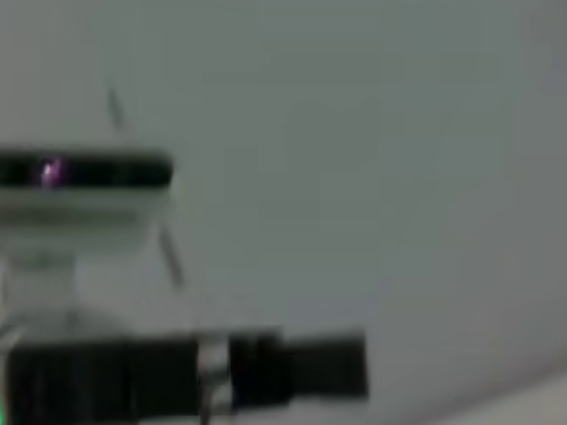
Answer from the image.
The distance between the lens and point (358,174) is 82.4 centimeters.
The estimated depth of point (407,407) from the camera is 84.6 centimeters.
In camera coordinates, point (114,85) has a depth of 78.8 centimeters.
The actual distance between point (498,399) and point (358,174) is close to 19.4 centimeters.
In camera coordinates, point (498,399) has a depth of 84.8 centimeters.
The distance between the camera and point (513,257) comes out to 84.9 centimeters.
The estimated depth of point (148,140) from the camera is 79.6 centimeters.
Point (114,85) and point (44,68) sit about 4.9 centimeters from each other.
